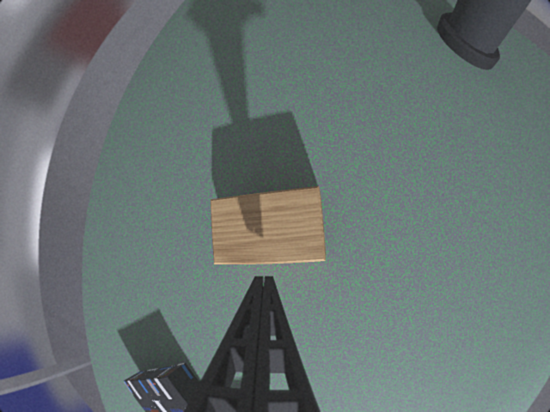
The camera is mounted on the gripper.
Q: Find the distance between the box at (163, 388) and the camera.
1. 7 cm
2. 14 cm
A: 2
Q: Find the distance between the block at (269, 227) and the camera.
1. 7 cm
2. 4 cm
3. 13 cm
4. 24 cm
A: 3
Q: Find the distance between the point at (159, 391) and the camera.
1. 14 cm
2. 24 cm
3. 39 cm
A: 1
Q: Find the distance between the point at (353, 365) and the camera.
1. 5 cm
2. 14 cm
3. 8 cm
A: 2
